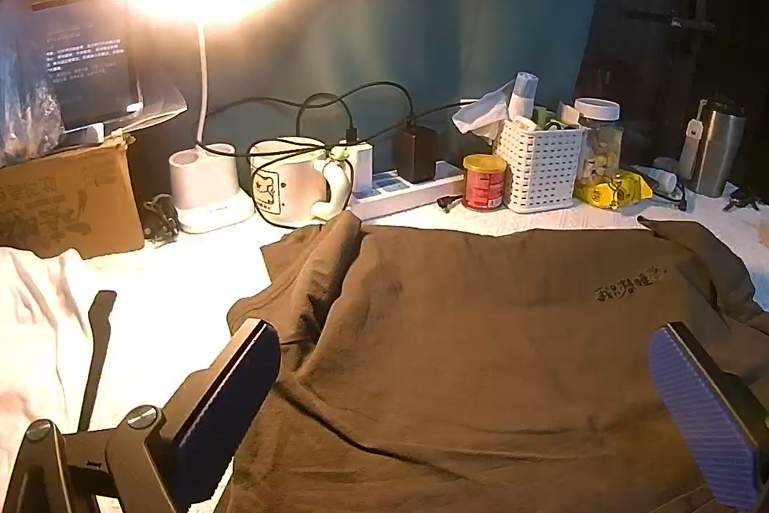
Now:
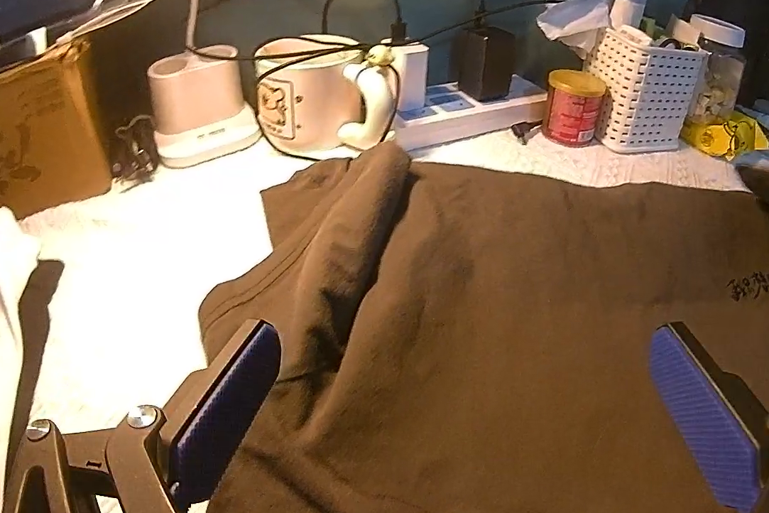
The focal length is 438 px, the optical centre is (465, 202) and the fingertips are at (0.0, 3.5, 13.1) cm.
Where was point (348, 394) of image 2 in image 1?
[325, 350]
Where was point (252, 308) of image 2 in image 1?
[263, 311]
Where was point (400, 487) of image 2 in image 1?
[356, 404]
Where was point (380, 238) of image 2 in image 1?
[342, 269]
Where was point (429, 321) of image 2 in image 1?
[373, 315]
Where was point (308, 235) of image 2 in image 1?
[296, 269]
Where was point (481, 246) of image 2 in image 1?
[408, 272]
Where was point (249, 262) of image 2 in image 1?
[259, 289]
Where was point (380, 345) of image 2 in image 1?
[343, 325]
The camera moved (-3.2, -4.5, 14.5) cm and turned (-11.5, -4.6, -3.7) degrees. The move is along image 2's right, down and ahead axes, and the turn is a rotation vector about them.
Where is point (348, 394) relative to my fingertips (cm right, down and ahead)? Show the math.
In image 1: (325, 350)
Lens distortion: noticeable, but triangulation still works here
Without the rotation = (325, 350) rotated by (11.5, 4.6, 3.7) degrees = (362, 247)
Disparity in y = 247 − 394 = -147 px
Pixels from centre = 247 − 202 = 45 px
Depth = (focal length × move down − pixels from centre × move ahead) ÷ disparity = (438 × (-4.5) − 45 × 14.5) ÷ (-147) = (-1971 − 652.5) ÷ (-147) = -2623.5 ÷ (-147) = 17.8 cm
Right of the camera ≈ -5.2 cm
Down from the camera ≈ 8.6 cm
Offset = (right, down, depth) − fingertips = (-5.2, 8.6, 17.8) − (0.0, 3.5, 13.1) = (-5.2, 5.1, 4.7) cm
Would closing now pinch that exact spot? no
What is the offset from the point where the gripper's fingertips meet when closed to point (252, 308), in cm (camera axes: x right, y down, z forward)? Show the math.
In image 1: (263, 311)
Lens distortion: noticeable, but triangulation still works here
Without the rotation = (263, 311) rotated by (11.5, 4.6, 3.7) degrees = (305, 208)
Disparity in y = 208 − 308 = -100 px
Pixels from centre = 208 − 202 = 6 px
Depth = (focal length × move down − pixels from centre × move ahead) ÷ disparity = (438 × (-4.5) − 6 × 14.5) ÷ (-100) = (-1971 − 87) ÷ (-100) = -2058 ÷ (-100) = 20.6 cm
Right of the camera ≈ -11.2 cm
Down from the camera ≈ 5.6 cm
Offset = (right, down, depth) − fingertips = (-11.2, 5.6, 20.6) − (0.0, 3.5, 13.1) = (-11.2, 2.1, 7.5) cm
Would closing now pinch that exact spot? no
